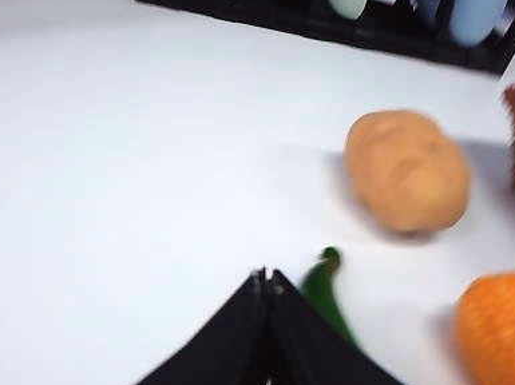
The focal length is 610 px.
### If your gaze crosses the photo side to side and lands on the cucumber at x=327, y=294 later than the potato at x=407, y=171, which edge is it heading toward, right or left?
Left

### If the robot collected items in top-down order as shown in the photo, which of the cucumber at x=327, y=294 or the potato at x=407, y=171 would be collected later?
The cucumber

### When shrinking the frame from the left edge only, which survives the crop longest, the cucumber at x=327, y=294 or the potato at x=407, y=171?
The potato

